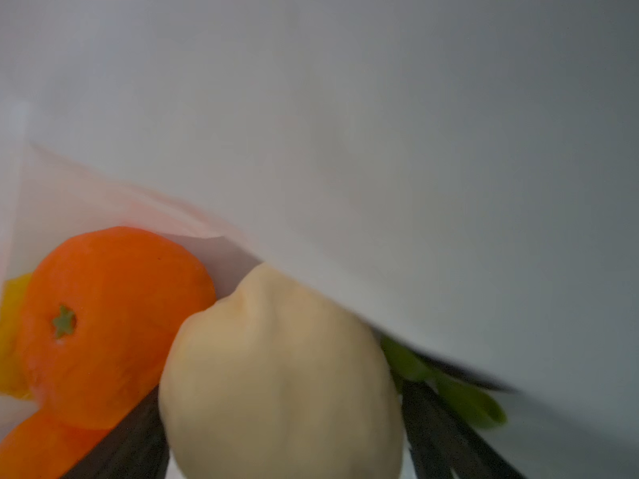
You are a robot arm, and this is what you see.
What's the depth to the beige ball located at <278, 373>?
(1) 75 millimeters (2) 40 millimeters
(1) 75 millimeters
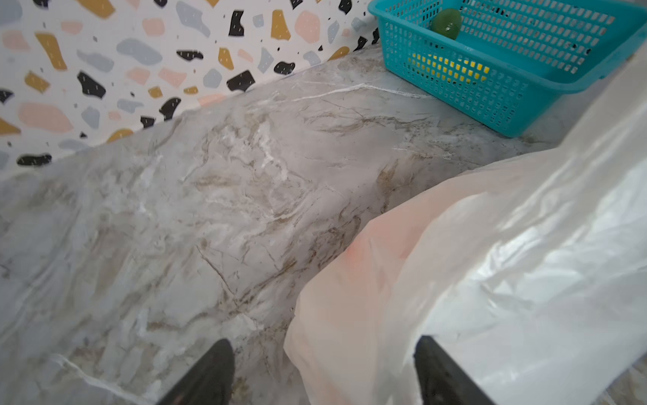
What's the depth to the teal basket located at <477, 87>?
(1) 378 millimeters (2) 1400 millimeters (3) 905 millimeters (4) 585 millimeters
(1) 378 millimeters
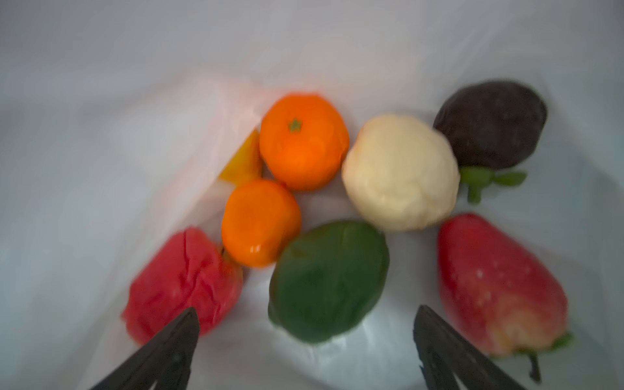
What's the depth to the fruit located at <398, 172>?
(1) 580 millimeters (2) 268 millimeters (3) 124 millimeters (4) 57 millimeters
(3) 124 millimeters
